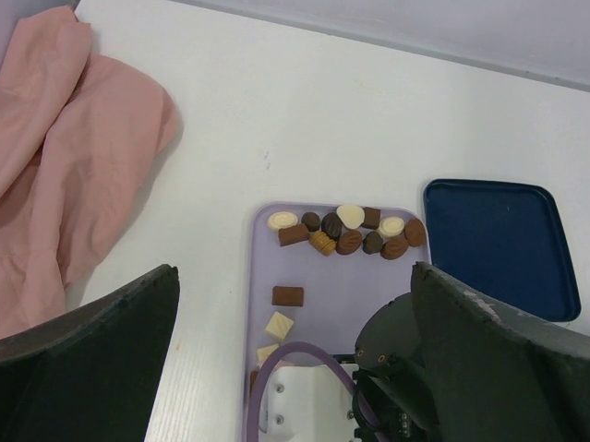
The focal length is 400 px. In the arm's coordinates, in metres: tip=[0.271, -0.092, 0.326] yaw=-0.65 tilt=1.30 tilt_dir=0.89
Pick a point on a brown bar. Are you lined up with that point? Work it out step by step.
Brown bar: at (288, 294)
Going straight down, the gripper lands at: (261, 353)
Gap right in the image ≈ 0.029 m
Gap up in the image ≈ 0.063 m
Image right, in the arm's axes = (cos(yaw), sin(yaw)) = (cos(-0.65), sin(-0.65)) = (0.796, -0.605)
Image up, in the arm's axes = (-sin(yaw), cos(yaw)) = (0.605, 0.796)
Move = gap right * image right + gap up * image up = 0.029 * (0.796, -0.605) + 0.063 * (0.605, 0.796) = (0.061, 0.033) m
Target = tip + move = (0.271, -0.092) + (0.061, 0.033) = (0.332, -0.059) m
Distance to move = sqrt(0.061^2 + 0.033^2) = 0.069 m
Lined up (within 0.02 m)? 0.069 >= 0.02, so no
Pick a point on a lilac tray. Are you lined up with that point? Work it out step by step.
Lilac tray: at (354, 282)
Going straight down, the gripper lands at: (261, 353)
Gap right in the image ≈ 0.107 m
Gap up in the image ≈ 0.082 m
Image right, in the arm's axes = (cos(yaw), sin(yaw)) = (cos(-0.65), sin(-0.65)) = (0.796, -0.605)
Image up, in the arm's axes = (-sin(yaw), cos(yaw)) = (0.605, 0.796)
Move = gap right * image right + gap up * image up = 0.107 * (0.796, -0.605) + 0.082 * (0.605, 0.796) = (0.135, 0.001) m
Target = tip + move = (0.271, -0.092) + (0.135, 0.001) = (0.406, -0.091) m
Distance to move = sqrt(0.135^2 + 0.001^2) = 0.135 m
Lined up (within 0.02 m)? 0.135 >= 0.02, so no
